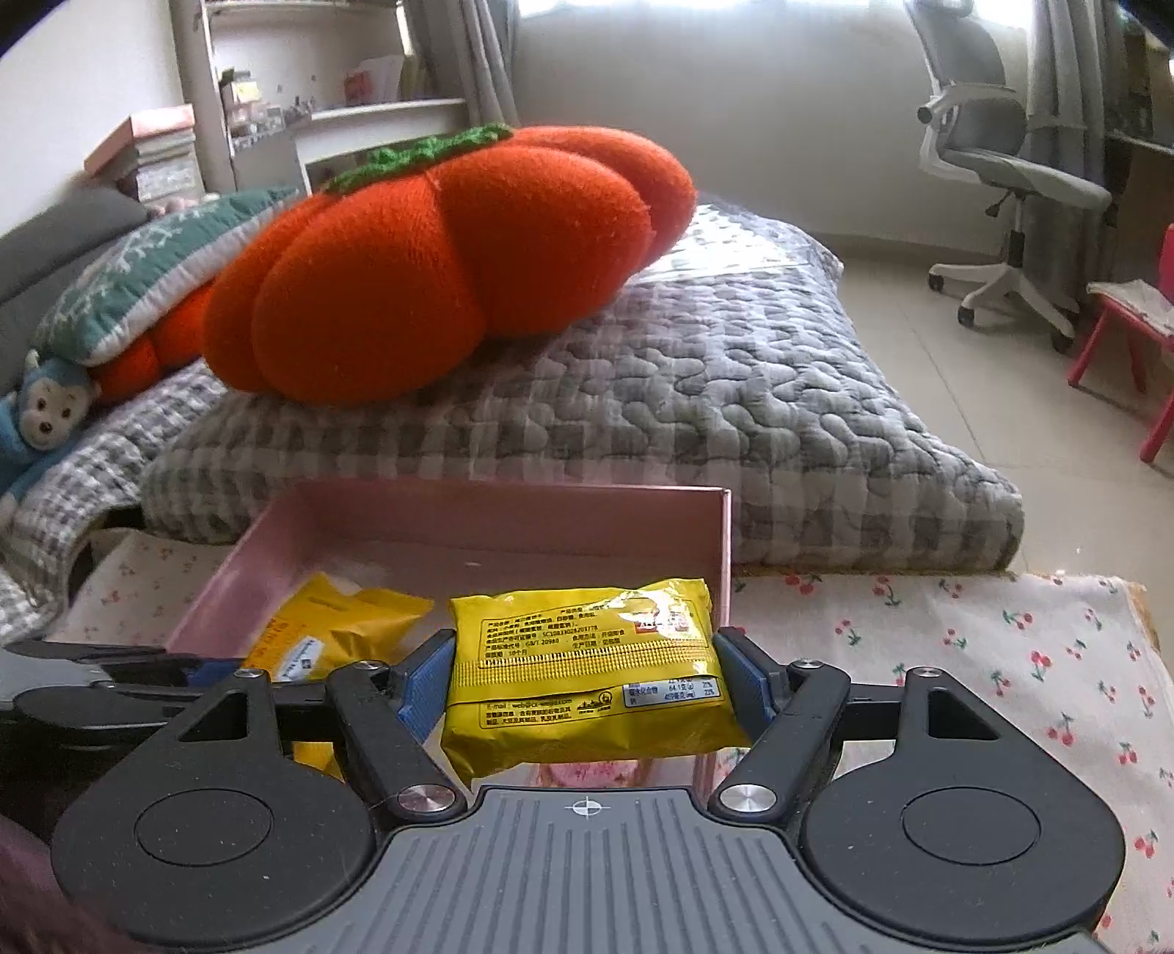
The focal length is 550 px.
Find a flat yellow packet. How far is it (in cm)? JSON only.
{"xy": [588, 683], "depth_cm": 11.5}
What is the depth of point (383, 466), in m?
0.298
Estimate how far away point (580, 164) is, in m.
0.262
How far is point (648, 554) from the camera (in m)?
0.260
